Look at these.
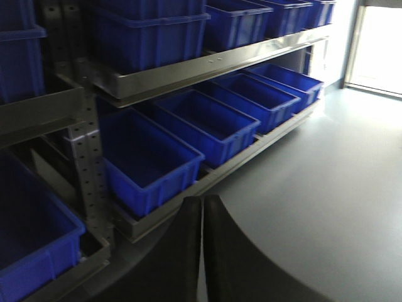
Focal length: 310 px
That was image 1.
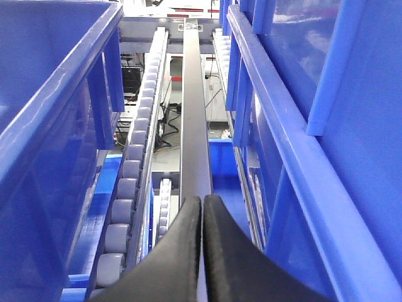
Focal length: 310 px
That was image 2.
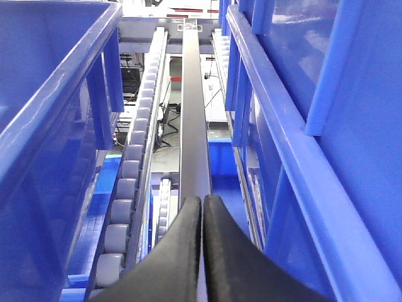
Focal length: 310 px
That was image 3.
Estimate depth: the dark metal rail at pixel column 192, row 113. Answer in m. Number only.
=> 0.51
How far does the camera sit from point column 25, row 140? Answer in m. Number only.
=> 0.18
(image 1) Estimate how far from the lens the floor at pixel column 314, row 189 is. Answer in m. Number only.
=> 1.79
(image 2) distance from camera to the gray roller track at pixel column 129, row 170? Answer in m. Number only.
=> 0.42
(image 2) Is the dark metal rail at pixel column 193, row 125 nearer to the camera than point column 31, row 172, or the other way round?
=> point column 31, row 172
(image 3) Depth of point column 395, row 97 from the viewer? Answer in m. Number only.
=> 0.12
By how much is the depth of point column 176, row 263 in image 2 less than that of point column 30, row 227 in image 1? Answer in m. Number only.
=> 1.06
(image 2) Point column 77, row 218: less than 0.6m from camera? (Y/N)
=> Y.
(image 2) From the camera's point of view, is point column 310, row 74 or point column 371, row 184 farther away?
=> point column 310, row 74
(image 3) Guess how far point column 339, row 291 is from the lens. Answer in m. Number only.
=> 0.11
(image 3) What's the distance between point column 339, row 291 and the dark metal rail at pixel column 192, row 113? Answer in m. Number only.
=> 0.41
